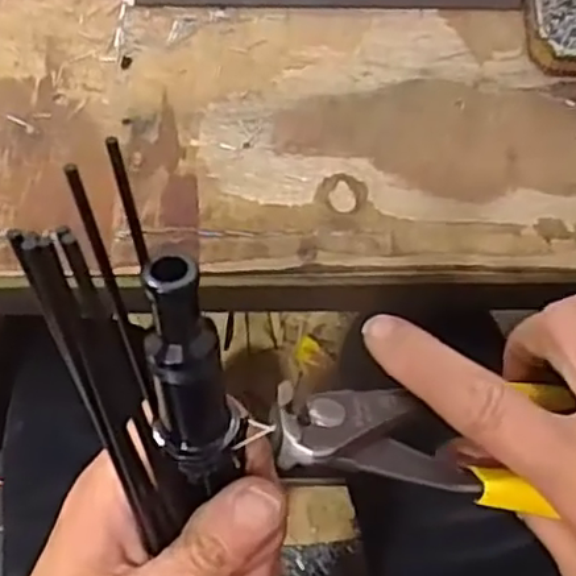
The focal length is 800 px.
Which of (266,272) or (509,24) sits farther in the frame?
(509,24)

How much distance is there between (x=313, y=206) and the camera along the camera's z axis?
40.5 cm

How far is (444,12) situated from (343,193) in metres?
0.133

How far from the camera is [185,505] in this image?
234mm

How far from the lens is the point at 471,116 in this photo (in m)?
0.425

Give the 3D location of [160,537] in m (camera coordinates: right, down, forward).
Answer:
(-0.038, 0.074, 0.236)

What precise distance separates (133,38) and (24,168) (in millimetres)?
97

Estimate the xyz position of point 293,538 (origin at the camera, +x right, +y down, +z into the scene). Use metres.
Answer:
(0.007, 0.322, 1.022)

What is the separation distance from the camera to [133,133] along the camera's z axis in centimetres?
42.4

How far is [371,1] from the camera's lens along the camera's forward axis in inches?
18.06

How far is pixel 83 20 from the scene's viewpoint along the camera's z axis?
0.455 metres

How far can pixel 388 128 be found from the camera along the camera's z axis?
1.389 ft

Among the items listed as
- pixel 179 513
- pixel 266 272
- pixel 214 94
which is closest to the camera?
pixel 179 513

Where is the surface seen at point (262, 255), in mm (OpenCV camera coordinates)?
(-12, -16, 393)

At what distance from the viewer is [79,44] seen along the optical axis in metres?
0.447

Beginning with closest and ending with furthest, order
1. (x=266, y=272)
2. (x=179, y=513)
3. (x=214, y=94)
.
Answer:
1. (x=179, y=513)
2. (x=266, y=272)
3. (x=214, y=94)

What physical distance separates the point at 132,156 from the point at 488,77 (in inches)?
7.71

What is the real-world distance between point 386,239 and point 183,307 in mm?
218

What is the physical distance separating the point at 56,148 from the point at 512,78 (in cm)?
24.5

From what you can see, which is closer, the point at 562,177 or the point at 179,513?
the point at 179,513

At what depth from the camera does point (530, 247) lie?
39.1 centimetres

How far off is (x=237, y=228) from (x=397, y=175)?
0.087 m

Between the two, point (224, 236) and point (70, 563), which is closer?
point (70, 563)
